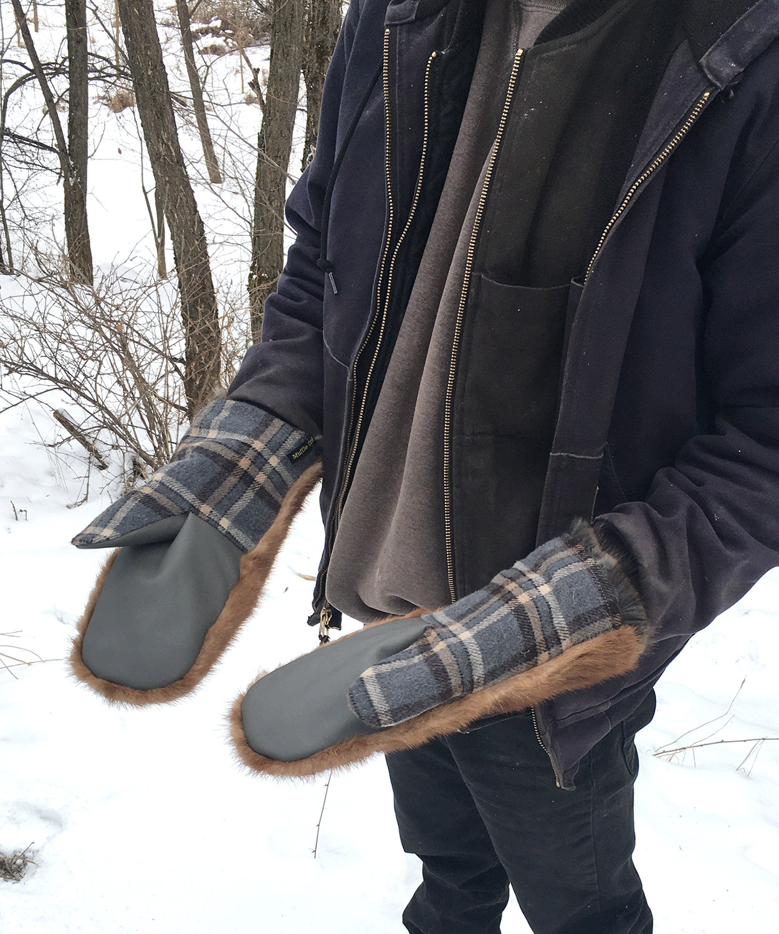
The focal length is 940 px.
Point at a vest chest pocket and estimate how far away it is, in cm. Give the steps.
Position in the image: (513, 360)
Opposite edges: (506, 434), (519, 287)
Span in the image = sqrt((519 - 506)^2 + (434 - 287)^2) = 148 px
Actual span: about 11.8 cm
Distance from the camera = focal length * actual span / span in the image = 940 * 11.8 / 148 = 74.9 cm
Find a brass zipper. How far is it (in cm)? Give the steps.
Position in the image: (381, 276)
Opposite edges: (320, 617), (437, 52)
Span in the image = sqrt((437 - 320)^2 + (617 - 52)^2) = 577 px
Actual span: about 55.1 cm
Distance from the camera = focal length * actual span / span in the image = 940 * 55.1 / 577 = 89.8 cm
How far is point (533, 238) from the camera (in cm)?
71.5
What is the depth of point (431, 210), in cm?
81.2
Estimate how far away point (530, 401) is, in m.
0.76
